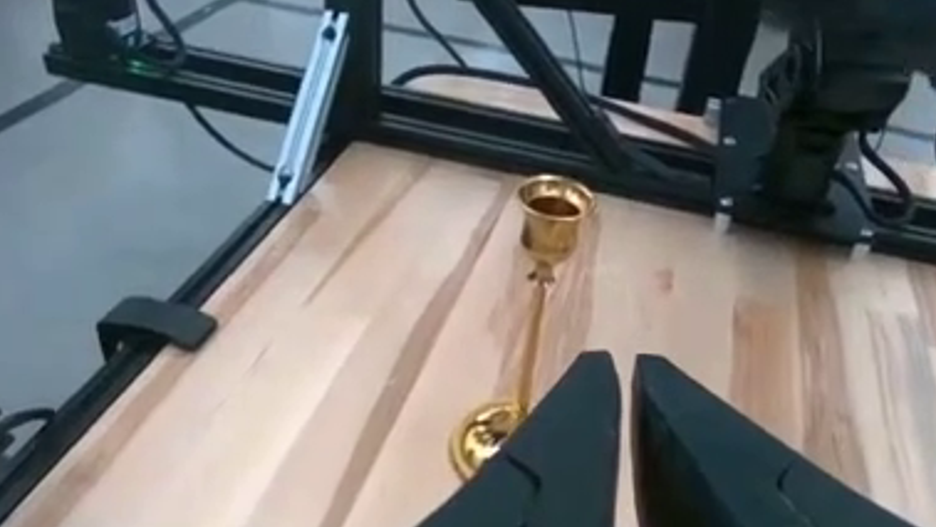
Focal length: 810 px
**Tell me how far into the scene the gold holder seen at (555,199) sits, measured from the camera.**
Around 335 mm

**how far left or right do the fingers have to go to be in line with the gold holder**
Left: 10 mm

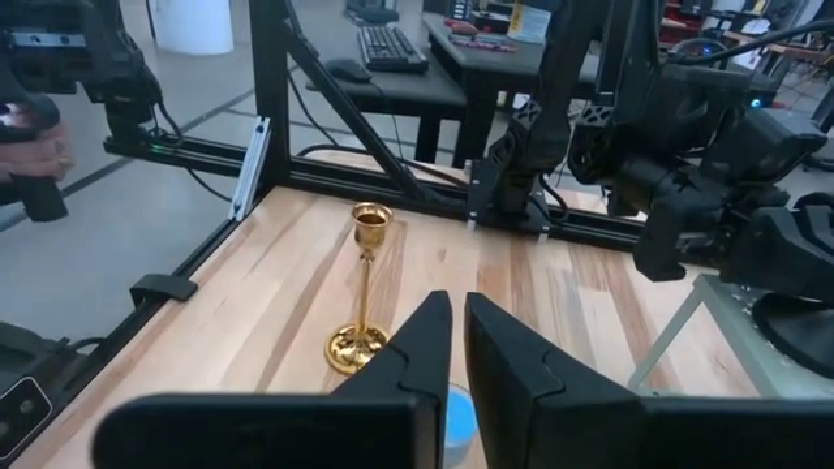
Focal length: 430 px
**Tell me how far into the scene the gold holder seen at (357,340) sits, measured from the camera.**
Around 403 mm

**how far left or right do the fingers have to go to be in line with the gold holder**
Left: 70 mm

